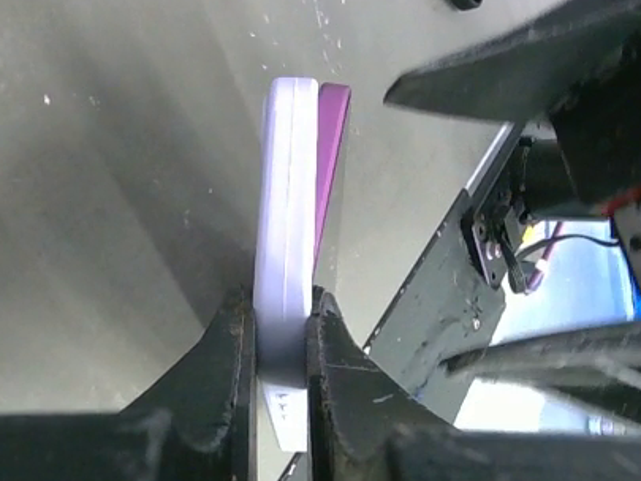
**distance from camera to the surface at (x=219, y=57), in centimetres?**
about 23.4 centimetres

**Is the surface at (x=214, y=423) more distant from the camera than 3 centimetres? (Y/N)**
Y

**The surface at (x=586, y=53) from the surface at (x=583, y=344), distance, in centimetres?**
about 9.9 centimetres

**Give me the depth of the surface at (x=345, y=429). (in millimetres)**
about 69 millimetres

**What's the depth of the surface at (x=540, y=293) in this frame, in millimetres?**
about 569 millimetres

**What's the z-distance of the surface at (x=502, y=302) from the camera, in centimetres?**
about 48.0 centimetres

